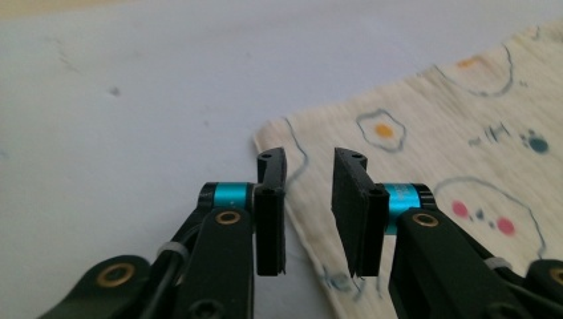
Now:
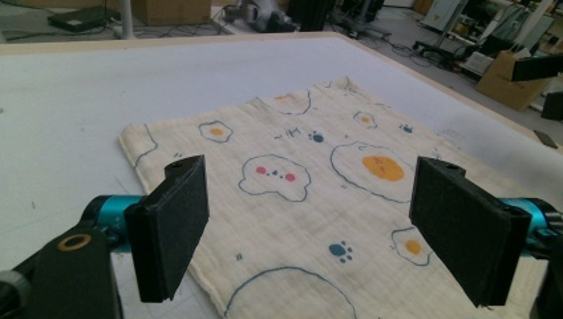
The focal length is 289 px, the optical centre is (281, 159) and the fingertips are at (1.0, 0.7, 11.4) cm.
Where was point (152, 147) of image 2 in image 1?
[300, 163]
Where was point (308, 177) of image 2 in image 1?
[537, 229]
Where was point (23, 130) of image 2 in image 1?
[139, 124]
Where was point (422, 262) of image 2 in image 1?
out of view
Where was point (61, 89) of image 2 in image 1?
[176, 56]
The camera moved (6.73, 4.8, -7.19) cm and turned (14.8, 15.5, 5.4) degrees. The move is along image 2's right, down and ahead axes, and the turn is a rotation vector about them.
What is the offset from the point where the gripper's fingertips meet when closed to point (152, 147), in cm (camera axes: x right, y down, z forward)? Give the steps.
Match in image 1: (300, 163)
Lens distortion: small
Without the rotation = (300, 163) rotated by (-14.8, -15.5, -5.4) degrees = (224, 243)
Parallax in y = 243 - 147 = 96 px
Pixels from centre = 243 - 159 = 84 px
Depth = (focal length * move down - pixels from centre * move ahead) / parallax = (289 * 4.8 - 84 * (-7.19)) / 96 = (1387.2 - (-603.96)) / 96 = 1991.16 / 96 = 20.7 cm
Right of the camera = (x - centre x) * depth / focal length = (152 - 281) * 20.7 / 289 = -9.2 cm
Down from the camera = (y - centre y) * depth / focal length = (147 - 159) * 20.7 / 289 = -0.9 cm
From the fingertips = (right, down, depth) - fingertips = (-9.2, -0.9, 20.7) - (1.0, 0.7, 11.4) = (-10.2, -1.6, 9.3) cm
Between the fingers? no
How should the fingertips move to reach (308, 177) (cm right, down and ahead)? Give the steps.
Match in image 1: (537, 229)
Lens distortion: small
Without the rotation = (537, 229) rotated by (-14.8, -15.5, -5.4) degrees = (444, 275)
Parallax in x = 444 - 308 = 136 px
Pixels from centre = 444 - 281 = 163 px
Depth = (focal length * move right - pixels from centre * move ahead) / parallax = (289 * 6.73 - 163 * (-7.19)) / 136 = (1944.97 - (-1171.97)) / 136 = 3116.94 / 136 = 22.9 cm
Right of the camera = (x - centre x) * depth / focal length = (308 - 281) * 22.9 / 289 = 2.1 cm
Down from the camera = (y - centre y) * depth / focal length = (177 - 159) * 22.9 / 289 = 1.4 cm
From the fingertips = (right, down, depth) - fingertips = (2.1, 1.4, 22.9) - (1.0, 0.7, 11.4) = (1.1, 0.7, 11.5) cm
Between the fingers? no
